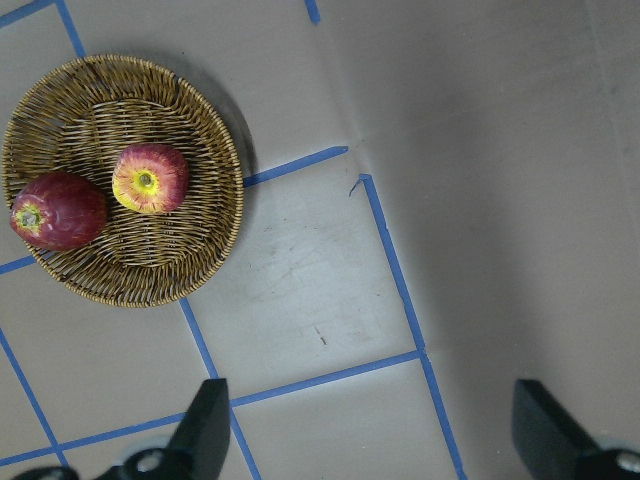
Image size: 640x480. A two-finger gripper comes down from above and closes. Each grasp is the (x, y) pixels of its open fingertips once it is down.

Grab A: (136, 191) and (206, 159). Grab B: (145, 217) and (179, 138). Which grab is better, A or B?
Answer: B

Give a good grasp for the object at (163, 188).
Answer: [[141, 131], [172, 221]]

